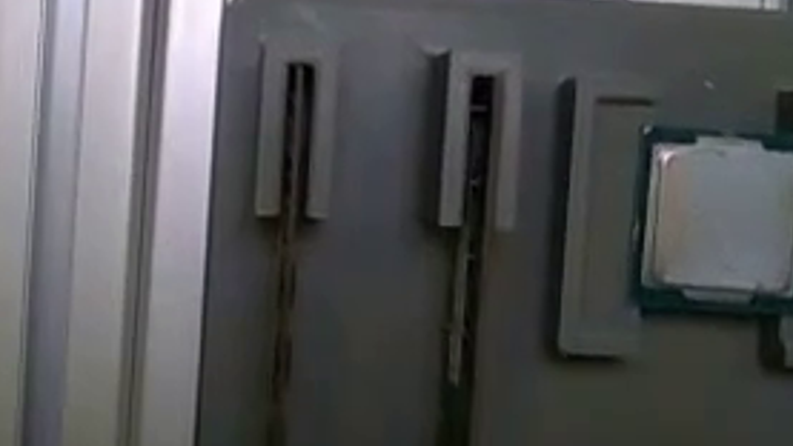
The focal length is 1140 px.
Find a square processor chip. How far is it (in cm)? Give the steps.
Location: (725, 195)
Opposite edges: (718, 314), (729, 134)
Size in pixels = sqrt((729 - 718)^2 + (314 - 134)^2) = 180 px
Real size ≈ 3.7 cm
Distance = focal length * real size / size in pixels = 1140 * 3.7 / 180 = 23.4 cm
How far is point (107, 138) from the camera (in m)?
0.248
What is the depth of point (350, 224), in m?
0.241
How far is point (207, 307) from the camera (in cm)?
24.5
